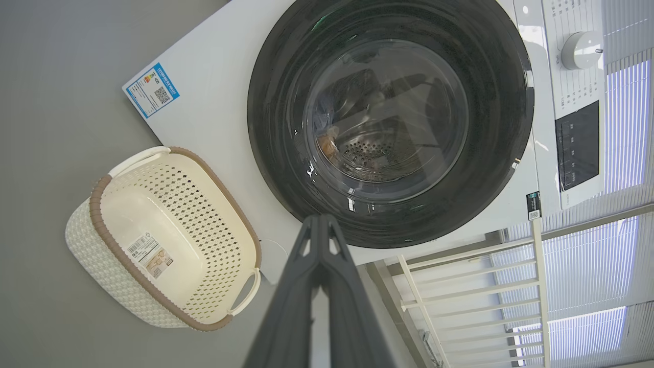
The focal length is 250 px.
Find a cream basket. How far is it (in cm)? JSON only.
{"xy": [162, 240], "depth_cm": 45.4}
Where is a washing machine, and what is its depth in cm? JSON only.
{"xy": [400, 115], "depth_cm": 44.0}
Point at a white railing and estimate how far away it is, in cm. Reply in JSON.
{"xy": [460, 348], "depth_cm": 157.9}
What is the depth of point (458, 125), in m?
0.412
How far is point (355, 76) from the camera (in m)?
0.421
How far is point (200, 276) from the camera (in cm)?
48.9
